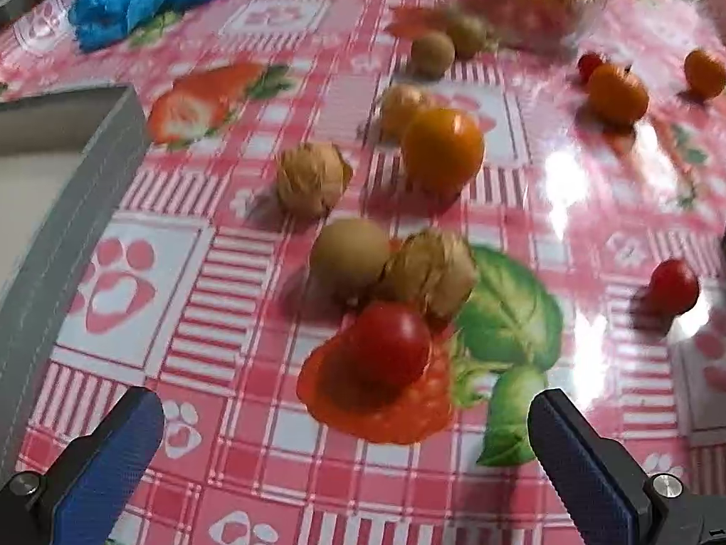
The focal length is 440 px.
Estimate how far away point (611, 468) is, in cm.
6.8
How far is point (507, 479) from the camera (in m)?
0.111
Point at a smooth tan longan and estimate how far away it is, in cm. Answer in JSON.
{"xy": [350, 253], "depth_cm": 13.5}
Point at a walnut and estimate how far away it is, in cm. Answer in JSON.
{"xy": [432, 273], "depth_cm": 12.8}
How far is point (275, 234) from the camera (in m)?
0.167
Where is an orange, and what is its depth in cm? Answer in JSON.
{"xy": [443, 149], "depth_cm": 15.6}
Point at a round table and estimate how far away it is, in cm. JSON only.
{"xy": [268, 526], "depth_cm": 10.6}
